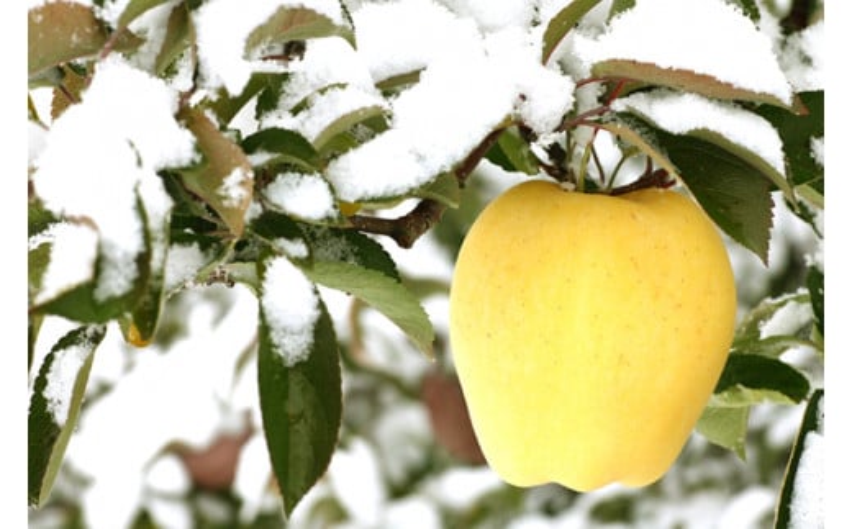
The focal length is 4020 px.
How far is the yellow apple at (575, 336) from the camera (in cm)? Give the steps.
Opposite edges: (591, 193), (591, 491)
Actual size: about 7.7 cm
Apparent size = 491 - 193 = 298 px
Distance = focal length * actual size / apparent size = 4020 * 7.7 / 298 = 103.9 cm
